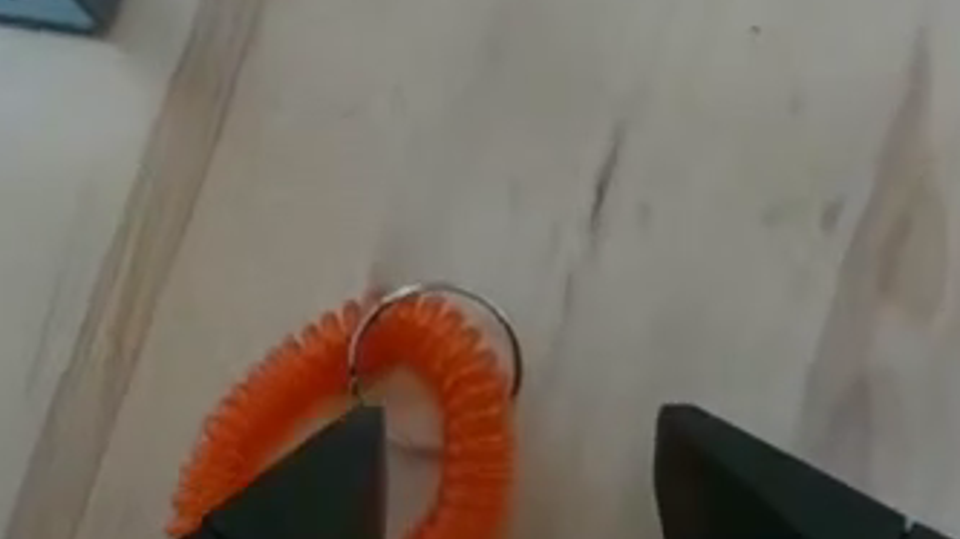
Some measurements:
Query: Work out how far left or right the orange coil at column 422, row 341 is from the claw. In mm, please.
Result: Left by 13 millimeters.
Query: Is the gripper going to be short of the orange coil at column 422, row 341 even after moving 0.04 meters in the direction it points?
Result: No.
